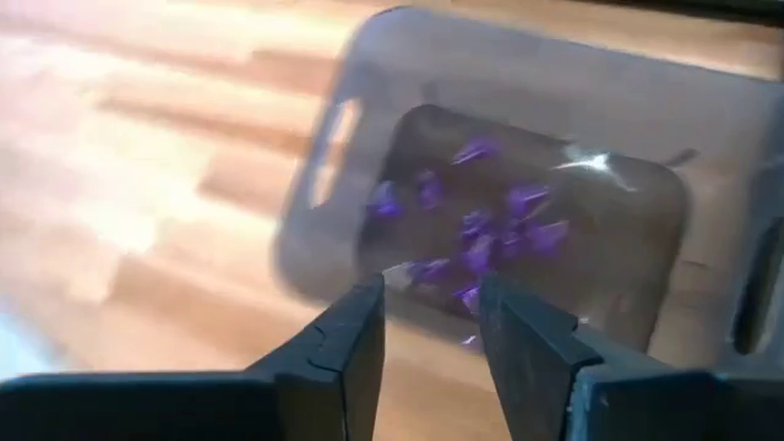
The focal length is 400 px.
Prompt: What depth does the camera see the purple trinket near [483, 146] at? In cm, please.
Response: 24.8

Prompt: Which way to the purple trinket near [483, 146] from the tool tip, left or right?
Response: right

Prompt: For the gripper to line up with the purple trinket near [483, 146], what vertical move in the tool frame is needed? In cm, please. Use signs: + is down.
Response: -1.2

